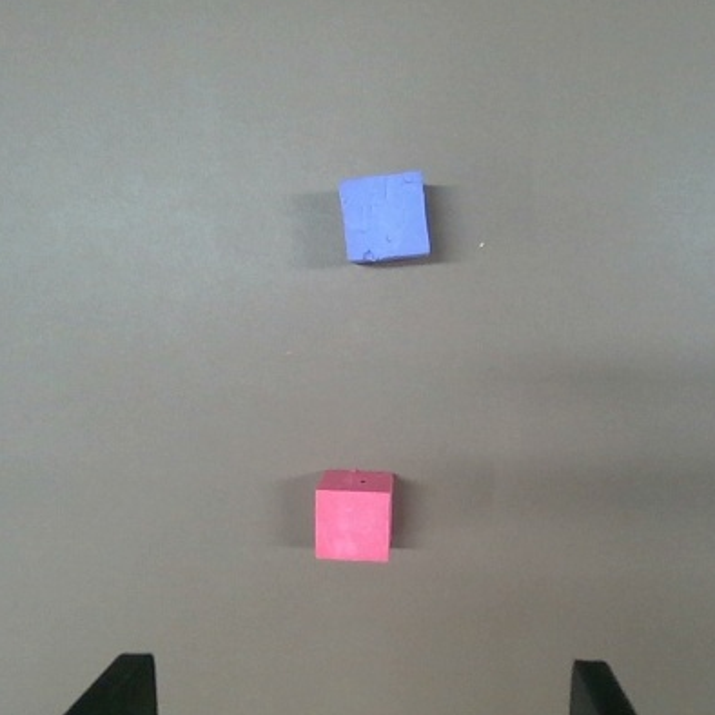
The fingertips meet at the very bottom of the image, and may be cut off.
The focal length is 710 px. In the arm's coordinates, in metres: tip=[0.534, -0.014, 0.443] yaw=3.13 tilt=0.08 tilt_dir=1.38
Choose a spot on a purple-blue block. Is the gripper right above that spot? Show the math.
Purple-blue block: at (385, 209)
Where the gripper would land: (404, 420)
Gap right in the image ≈ -0.009 m
Gap up in the image ≈ 0.166 m
Image right, in the arm's axes = (cos(yaw), sin(yaw)) = (cos(3.13), sin(3.13)) = (-1.000, 0.012)
Image up, in the arm's axes = (-sin(yaw), cos(yaw)) = (-0.012, -1.000)
Move = gap right × image right + gap up × image up = -0.009 × (-1.000, 0.012) + 0.166 × (-0.012, -1.000) = (0.007, -0.166) m
New position = tip + move = (0.534, -0.014) + (0.007, -0.166) = (0.541, -0.180) m
Distance to move = √(0.007² + (-0.166)²) = 0.166 m
Lined up (within 0.02 m)? 0.166 ≥ 0.02, so no
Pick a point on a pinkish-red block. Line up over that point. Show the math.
Pinkish-red block: at (352, 499)
Where the gripper would land: (404, 420)
Gap right in the image ≈ -0.040 m
Gap up in the image ≈ -0.055 m
Image right, in the arm's axes = (cos(yaw), sin(yaw)) = (cos(3.13), sin(3.13)) = (-1.000, 0.012)
Image up, in the arm's axes = (-sin(yaw), cos(yaw)) = (-0.012, -1.000)
Move = gap right × image right + gap up × image up = -0.040 × (-1.000, 0.012) + (-0.055) × (-0.012, -1.000) = (0.041, 0.055) m
New position = tip + move = (0.534, -0.014) + (0.041, 0.055) = (0.575, 0.041) m
Distance to move = √(0.041² + 0.055²) = 0.069 m
Lined up already (within 0.02 m)? 0.069 ≥ 0.02, so no
